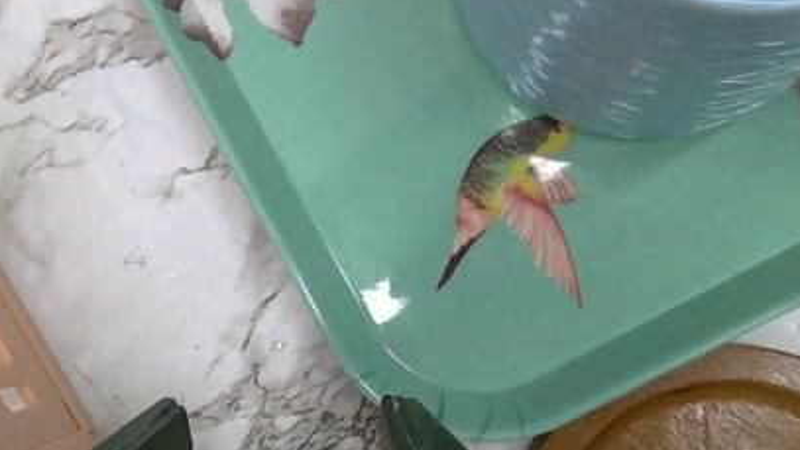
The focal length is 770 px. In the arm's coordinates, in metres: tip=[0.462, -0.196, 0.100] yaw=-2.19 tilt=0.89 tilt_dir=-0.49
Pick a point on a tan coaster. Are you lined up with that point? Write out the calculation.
Tan coaster: at (751, 445)
Spot straight below the gripper: (334, 383)
Offset right in the image ≈ 0.113 m
Offset up in the image ≈ -0.016 m
Image right, in the arm's axes = (cos(yaw), sin(yaw)) = (cos(-2.19), sin(-2.19)) = (-0.580, -0.814)
Image up, in the arm's axes = (-sin(yaw), cos(yaw)) = (0.814, -0.580)
Move = offset right × image right + offset up × image up = 0.113 × (-0.580, -0.814) + (-0.016) × (0.814, -0.580) = (-0.079, -0.083) m
New position = tip + move = (0.462, -0.196) + (-0.079, -0.083) = (0.383, -0.279) m
Distance to move = √((-0.079)² + (-0.083)²) = 0.115 m
Lined up (within 0.02 m)? 0.115 ≥ 0.02, so no
